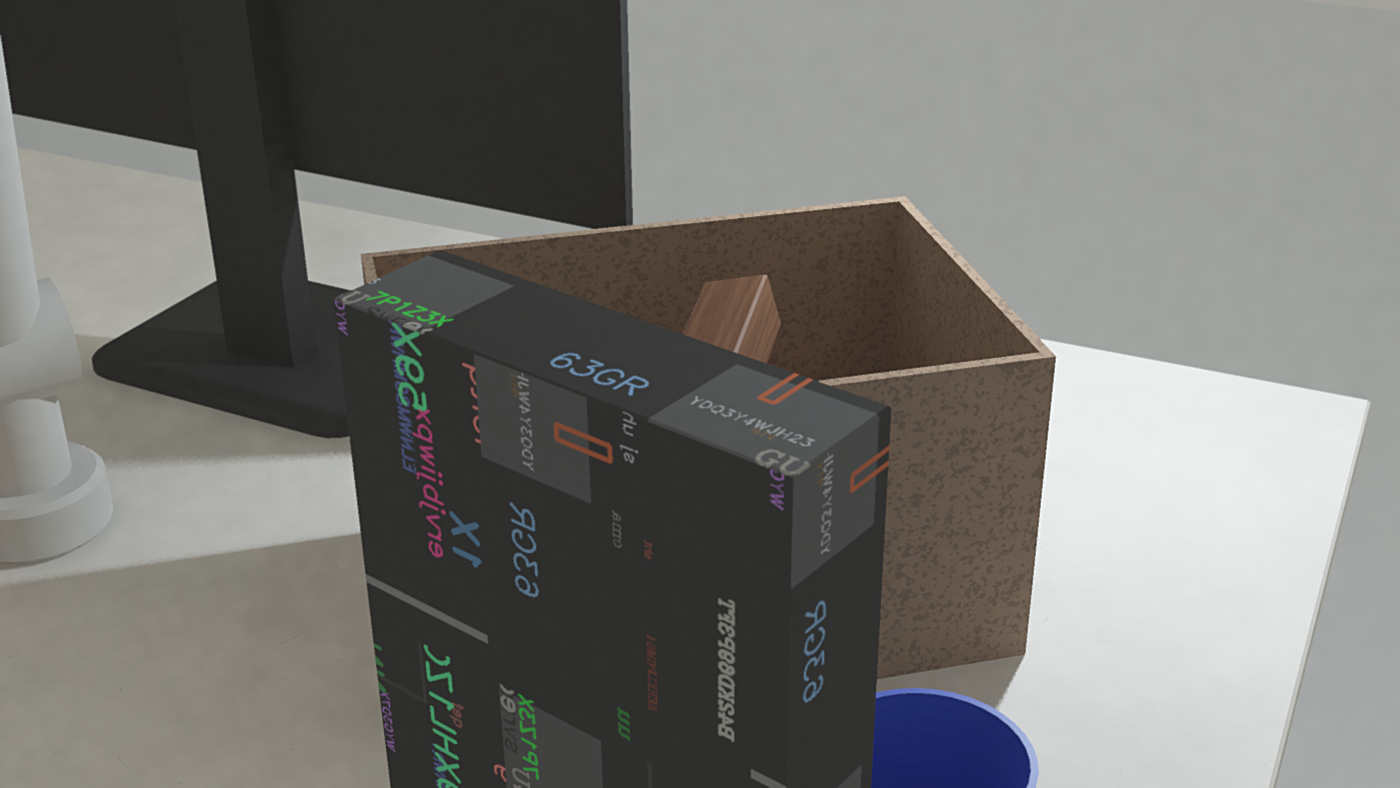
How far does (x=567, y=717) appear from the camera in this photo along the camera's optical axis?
2.068 feet

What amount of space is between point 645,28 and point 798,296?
384.2 cm

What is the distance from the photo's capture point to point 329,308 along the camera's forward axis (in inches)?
48.08

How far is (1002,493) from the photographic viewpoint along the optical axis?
2.740 feet

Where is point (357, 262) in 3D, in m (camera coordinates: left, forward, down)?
(0.257, 1.313, -0.099)

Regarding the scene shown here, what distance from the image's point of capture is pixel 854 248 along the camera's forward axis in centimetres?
97.7

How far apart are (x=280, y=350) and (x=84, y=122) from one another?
0.208 meters

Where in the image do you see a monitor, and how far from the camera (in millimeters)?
(334, 112), 1068 millimeters

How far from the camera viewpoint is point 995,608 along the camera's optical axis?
86.8 centimetres

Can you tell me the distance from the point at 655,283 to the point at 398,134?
0.208 metres

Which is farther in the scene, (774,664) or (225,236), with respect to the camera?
(225,236)

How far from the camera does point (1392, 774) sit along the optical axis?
2.075 m

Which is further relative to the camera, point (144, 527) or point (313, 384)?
point (313, 384)

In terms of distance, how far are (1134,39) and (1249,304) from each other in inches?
63.09

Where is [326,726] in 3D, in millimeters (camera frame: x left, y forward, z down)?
(179, 841, 159)

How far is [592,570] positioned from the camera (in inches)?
23.17

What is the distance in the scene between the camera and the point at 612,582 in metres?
0.584

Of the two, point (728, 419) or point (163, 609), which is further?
point (163, 609)
